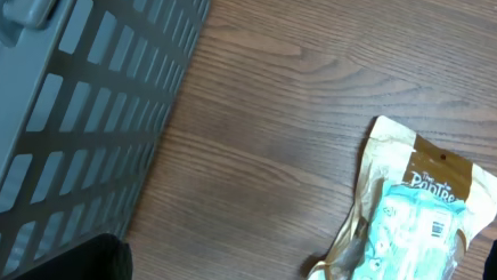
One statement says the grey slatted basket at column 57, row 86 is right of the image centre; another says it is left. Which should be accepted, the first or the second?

The second

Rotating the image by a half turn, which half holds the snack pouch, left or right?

Left

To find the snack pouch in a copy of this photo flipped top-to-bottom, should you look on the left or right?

Right

